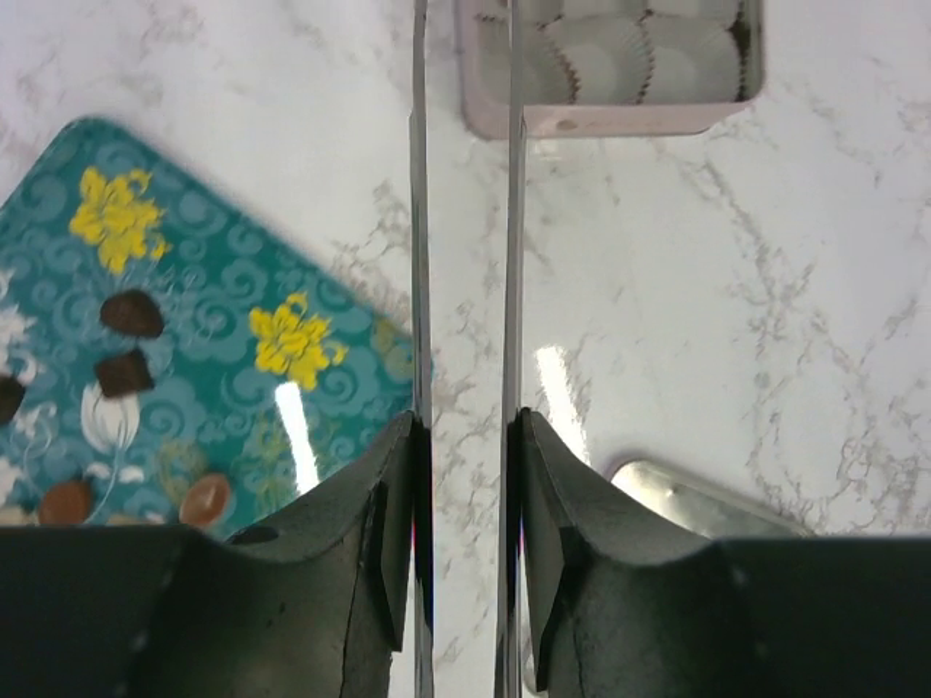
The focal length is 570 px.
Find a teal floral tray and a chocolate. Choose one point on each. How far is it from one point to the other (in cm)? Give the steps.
Teal floral tray: pixel (277, 374), depth ≈ 36.7 cm
Chocolate: pixel (124, 374), depth ≈ 34.2 cm
Difference across the image ≈ 8.5 cm
Depth difference = 36.7 - 34.2 = 2.5 cm
Straight-line distance = √(difference across the image² + depth difference²) = √(8.5² + 2.5²) = 8.9 cm
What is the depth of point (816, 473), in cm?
43.2
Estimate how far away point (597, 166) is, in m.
0.391
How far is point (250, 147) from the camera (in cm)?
35.9
